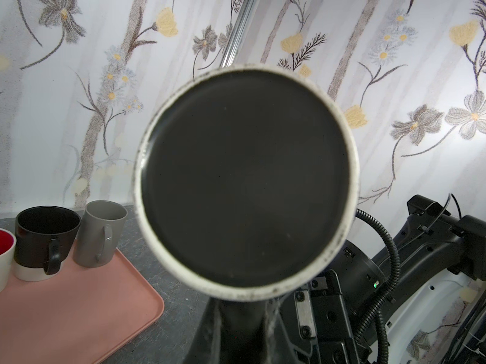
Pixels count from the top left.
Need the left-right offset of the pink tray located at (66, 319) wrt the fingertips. 0.288 metres left
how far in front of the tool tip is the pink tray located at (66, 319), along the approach 0.146 metres
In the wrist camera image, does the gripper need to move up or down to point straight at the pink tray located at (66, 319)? down
